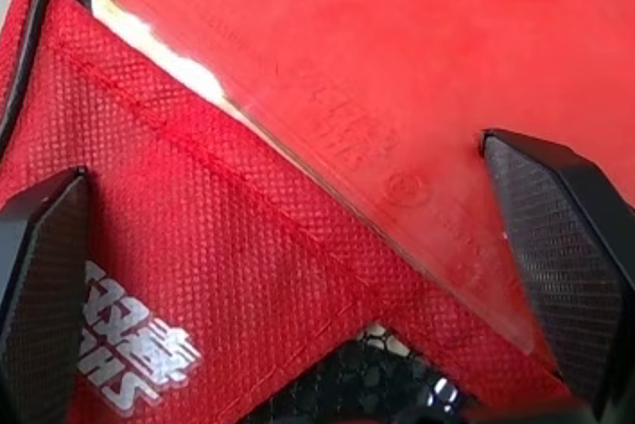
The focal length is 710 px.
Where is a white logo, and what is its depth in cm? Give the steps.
Pixel: (133, 356)
Edge pixels: (91, 382), (147, 307)
Size in the image = sqrt((147 - 91)**2 + (382 - 307)**2) = 94 px
Physical size ~ 1.7 cm
Depth = focal length * physical size / size in the image = 710 * 1.7 / 94 = 12.8 cm
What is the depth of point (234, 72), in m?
0.156
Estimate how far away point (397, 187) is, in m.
0.148
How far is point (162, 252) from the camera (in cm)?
14.4
